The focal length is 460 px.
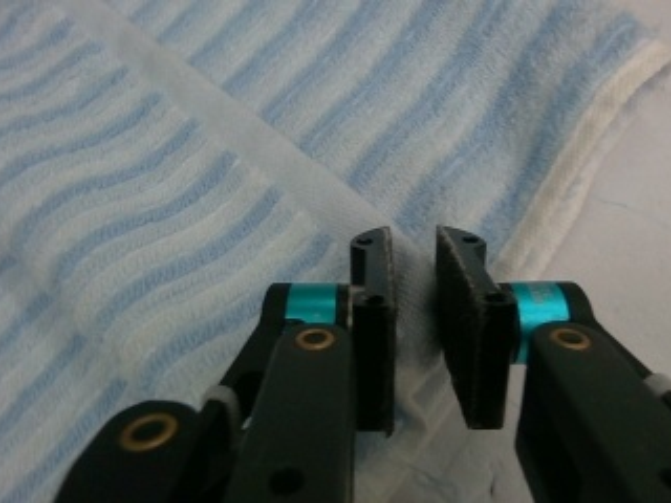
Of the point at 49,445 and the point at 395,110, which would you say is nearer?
the point at 49,445

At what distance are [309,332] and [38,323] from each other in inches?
3.50

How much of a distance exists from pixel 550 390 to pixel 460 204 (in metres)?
0.069

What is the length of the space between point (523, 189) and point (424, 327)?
54 mm

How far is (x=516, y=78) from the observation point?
136 millimetres

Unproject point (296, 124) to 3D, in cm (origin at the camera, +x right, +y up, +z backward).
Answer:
(-1.2, 4.0, -14.6)

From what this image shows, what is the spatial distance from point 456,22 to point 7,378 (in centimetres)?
16.5

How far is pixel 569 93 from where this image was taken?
12.8cm

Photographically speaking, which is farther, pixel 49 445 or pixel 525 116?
pixel 525 116

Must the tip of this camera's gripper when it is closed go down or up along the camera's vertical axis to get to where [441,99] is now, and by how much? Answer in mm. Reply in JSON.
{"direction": "up", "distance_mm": 54}

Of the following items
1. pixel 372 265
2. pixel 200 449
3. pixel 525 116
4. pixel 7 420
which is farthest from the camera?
pixel 525 116

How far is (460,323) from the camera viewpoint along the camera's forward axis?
0.082 meters

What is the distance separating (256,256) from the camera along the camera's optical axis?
119mm

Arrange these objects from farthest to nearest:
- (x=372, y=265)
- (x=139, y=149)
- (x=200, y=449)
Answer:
(x=139, y=149) > (x=372, y=265) > (x=200, y=449)

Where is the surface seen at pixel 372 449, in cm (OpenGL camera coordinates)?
(0.8, -4.5, -10.3)

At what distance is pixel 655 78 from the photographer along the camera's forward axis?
0.425ft

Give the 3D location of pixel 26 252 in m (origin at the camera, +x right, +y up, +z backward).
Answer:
(-0.087, 0.000, -0.134)

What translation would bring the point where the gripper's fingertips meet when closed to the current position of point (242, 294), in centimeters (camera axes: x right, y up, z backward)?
(-3.9, -0.4, -0.2)

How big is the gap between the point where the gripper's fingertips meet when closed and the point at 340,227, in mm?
20

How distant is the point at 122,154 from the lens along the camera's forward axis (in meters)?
0.154

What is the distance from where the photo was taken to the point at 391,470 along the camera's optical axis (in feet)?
0.332

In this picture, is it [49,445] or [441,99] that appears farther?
[441,99]

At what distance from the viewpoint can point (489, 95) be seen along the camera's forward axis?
0.137 metres

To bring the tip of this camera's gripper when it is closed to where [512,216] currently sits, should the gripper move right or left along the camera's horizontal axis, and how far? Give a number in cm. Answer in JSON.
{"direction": "right", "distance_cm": 3.1}

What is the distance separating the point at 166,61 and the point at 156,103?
0.061ft

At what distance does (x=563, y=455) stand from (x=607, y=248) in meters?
0.072

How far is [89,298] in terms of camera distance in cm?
11.9
